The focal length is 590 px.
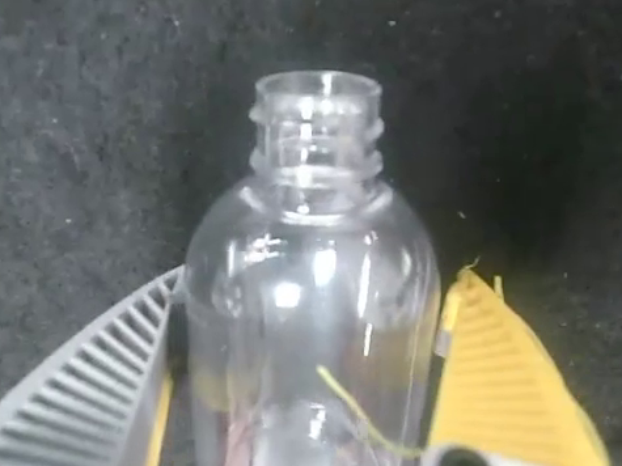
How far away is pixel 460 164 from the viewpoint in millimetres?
114

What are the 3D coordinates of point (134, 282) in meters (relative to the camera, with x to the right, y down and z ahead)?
(-0.037, 0.010, 0.123)

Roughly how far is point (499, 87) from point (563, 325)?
0.053m

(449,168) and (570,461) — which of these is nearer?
(570,461)

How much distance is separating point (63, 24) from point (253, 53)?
0.034 m

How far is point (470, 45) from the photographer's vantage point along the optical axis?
0.104 metres

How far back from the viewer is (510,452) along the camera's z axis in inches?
3.39

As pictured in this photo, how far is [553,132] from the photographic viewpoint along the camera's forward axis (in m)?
0.112

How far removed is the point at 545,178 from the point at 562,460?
0.170 ft

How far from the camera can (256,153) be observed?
0.104 metres

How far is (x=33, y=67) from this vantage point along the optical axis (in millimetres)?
103

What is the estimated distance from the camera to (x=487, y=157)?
113 millimetres

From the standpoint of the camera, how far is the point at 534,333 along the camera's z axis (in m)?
0.130

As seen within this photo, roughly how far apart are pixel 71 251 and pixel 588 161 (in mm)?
102

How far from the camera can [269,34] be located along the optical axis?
4.01 inches

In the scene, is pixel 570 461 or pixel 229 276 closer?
pixel 570 461

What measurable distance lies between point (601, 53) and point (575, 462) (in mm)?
66

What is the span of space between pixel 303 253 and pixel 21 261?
0.061 metres

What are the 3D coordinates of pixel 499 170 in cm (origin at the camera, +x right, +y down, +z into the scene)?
(3.5, -1.2, 11.4)

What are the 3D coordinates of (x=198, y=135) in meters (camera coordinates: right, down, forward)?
(-0.021, -0.018, 0.109)

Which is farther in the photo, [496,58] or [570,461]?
[496,58]
